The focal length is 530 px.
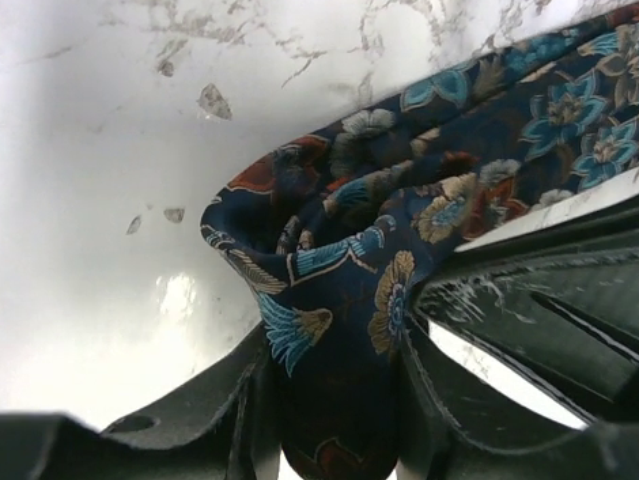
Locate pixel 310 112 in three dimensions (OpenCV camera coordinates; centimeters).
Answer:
(-0.3, -3.9, 16.5)

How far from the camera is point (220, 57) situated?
0.483 feet

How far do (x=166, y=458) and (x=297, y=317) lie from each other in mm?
75

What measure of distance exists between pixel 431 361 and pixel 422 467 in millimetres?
24

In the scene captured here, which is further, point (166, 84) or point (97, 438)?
point (166, 84)

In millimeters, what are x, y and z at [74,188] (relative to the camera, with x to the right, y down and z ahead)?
(-64, -13, 142)

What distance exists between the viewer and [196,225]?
16.0 centimetres

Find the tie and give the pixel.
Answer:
(350, 336)

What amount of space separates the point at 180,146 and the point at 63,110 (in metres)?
0.030

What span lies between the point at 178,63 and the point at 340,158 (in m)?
0.053

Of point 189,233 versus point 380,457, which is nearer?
point 380,457

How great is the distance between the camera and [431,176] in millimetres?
172

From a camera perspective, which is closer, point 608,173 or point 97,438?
point 97,438

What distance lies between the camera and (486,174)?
19.2cm

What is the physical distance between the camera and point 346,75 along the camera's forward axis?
166mm

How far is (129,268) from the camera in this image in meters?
0.156

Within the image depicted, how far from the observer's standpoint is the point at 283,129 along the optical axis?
0.533ft

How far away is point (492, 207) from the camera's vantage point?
0.203 meters
